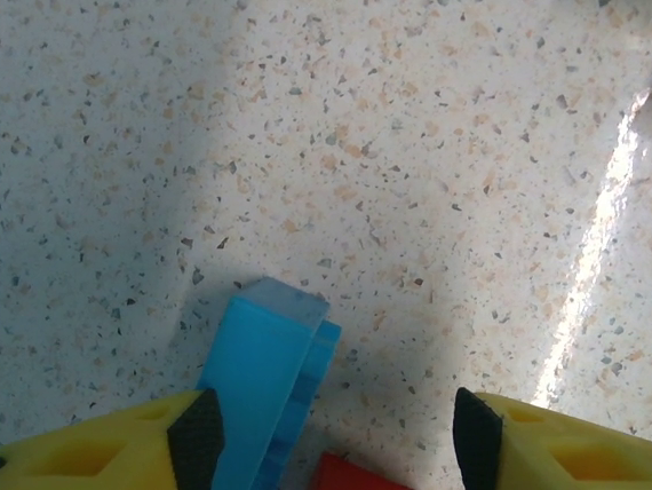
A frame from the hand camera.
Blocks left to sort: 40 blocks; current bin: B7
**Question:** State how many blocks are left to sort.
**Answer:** 40 blocks

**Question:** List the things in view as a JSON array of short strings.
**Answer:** ["blue block", "red object", "yellow gripper fingers with dark pads", "speckled surface"]

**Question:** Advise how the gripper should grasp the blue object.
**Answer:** Close the fingers across its narrower sides

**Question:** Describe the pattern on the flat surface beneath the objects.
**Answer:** pale with tan and grey speckles

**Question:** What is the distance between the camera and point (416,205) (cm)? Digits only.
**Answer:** 11.8

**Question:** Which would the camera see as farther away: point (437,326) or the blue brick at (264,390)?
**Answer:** point (437,326)

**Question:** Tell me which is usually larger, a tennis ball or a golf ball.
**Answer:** a tennis ball

